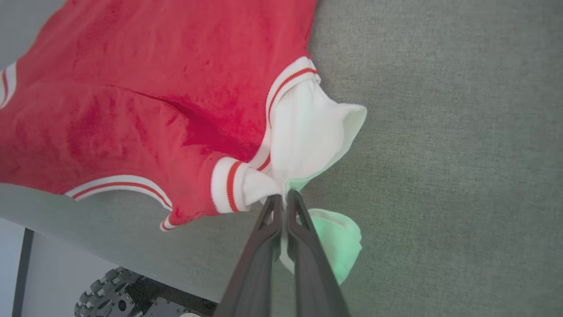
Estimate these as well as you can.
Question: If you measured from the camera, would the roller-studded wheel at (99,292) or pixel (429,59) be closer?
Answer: The nearer one is pixel (429,59).

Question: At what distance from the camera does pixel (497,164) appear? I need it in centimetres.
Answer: Looks like 13.3 centimetres.

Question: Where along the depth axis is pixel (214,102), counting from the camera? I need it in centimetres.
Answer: Approximately 18.0 centimetres.

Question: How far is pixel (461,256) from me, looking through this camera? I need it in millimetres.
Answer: Around 134 millimetres.

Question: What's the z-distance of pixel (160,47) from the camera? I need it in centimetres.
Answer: I'd estimate 20.1 centimetres.

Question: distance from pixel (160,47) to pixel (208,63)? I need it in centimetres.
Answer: Just about 5.8 centimetres.

